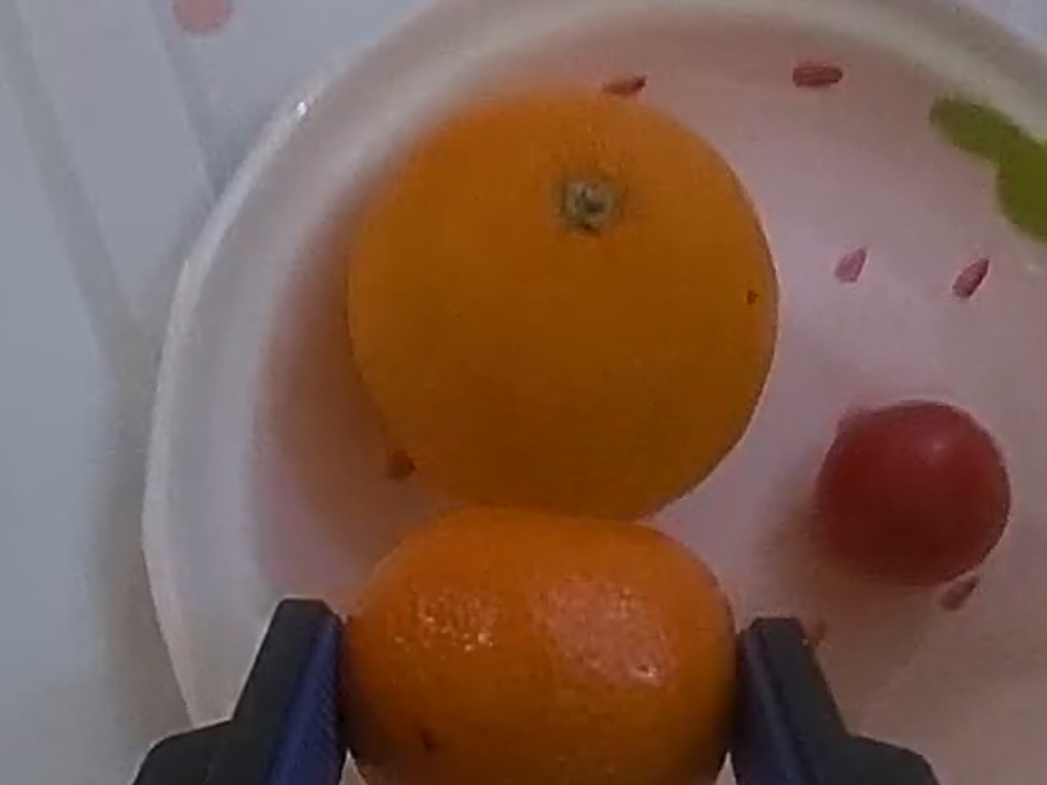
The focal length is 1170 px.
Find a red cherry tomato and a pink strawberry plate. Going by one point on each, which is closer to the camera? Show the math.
Red cherry tomato: pixel (911, 495), depth: about 17.6 cm
Pink strawberry plate: pixel (975, 239), depth: about 21.4 cm
Comparison: 17.6 < 21.4
Closer: red cherry tomato
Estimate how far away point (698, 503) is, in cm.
19.4
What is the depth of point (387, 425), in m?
0.165
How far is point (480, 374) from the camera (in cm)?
15.0
